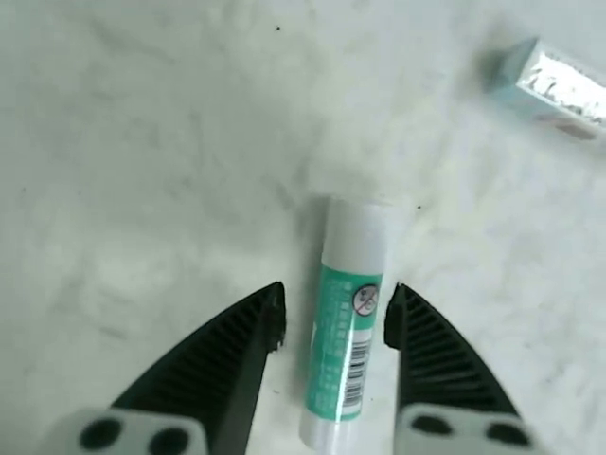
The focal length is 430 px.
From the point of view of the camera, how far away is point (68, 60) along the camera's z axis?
13.3cm

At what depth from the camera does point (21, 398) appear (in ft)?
0.492

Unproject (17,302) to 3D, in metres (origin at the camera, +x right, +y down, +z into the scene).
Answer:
(-0.099, 0.025, 0.144)

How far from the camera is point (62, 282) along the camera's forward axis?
0.144 m

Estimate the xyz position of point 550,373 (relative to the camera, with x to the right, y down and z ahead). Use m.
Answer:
(0.095, 0.058, 0.170)

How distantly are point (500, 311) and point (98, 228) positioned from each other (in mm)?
148

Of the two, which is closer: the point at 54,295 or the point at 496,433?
the point at 496,433

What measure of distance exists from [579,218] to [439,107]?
0.223 ft

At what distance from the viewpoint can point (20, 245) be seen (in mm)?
140

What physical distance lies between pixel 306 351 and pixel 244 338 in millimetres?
58

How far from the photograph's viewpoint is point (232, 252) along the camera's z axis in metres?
0.150

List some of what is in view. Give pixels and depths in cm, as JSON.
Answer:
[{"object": "small wrapped eraser", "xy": [559, 84], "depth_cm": 14.3}, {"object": "green-and-white glue stick", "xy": [346, 323], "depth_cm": 14.4}]

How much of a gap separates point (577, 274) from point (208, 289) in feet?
0.453

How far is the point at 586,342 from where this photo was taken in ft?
0.553

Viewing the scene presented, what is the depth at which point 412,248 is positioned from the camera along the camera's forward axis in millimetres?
156

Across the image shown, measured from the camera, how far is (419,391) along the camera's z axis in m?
0.086
